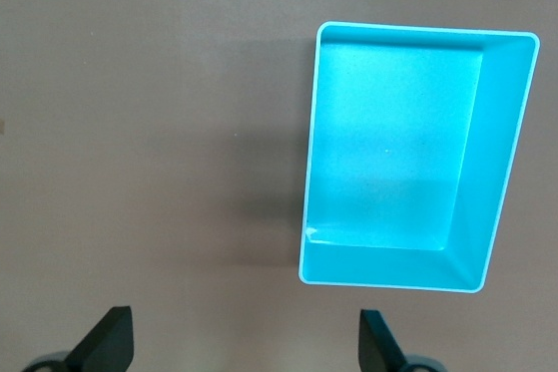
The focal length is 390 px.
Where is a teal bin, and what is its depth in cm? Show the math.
Location: (417, 107)
Endpoints: (309, 149), (511, 165)
Size in pixels = √((511 - 309)² + (165 - 149)²) = 203 px
Real size ≈ 25.2 cm
Depth = focal length × real size / size in pixels = 390 × 25.2 / 203 = 48.4 cm
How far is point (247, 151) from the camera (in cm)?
55.6
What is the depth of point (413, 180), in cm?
56.0
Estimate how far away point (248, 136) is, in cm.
55.0
